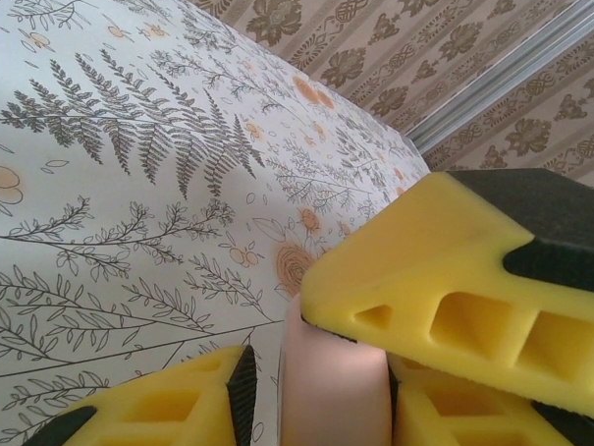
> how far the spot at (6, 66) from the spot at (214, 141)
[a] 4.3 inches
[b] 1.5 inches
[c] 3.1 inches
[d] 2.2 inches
a
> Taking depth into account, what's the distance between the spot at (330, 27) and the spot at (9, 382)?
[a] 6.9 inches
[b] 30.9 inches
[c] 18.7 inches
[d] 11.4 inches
c
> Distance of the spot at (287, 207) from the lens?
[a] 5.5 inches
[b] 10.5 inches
b
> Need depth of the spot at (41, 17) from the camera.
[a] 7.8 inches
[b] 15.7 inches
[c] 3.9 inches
a
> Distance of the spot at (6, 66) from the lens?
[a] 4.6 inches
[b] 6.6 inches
b
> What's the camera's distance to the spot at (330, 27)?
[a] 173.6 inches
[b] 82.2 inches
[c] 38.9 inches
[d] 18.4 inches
d
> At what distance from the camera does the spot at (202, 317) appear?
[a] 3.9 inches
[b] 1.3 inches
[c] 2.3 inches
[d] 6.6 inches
d
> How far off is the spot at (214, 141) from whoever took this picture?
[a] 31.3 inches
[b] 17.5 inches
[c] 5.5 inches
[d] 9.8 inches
d
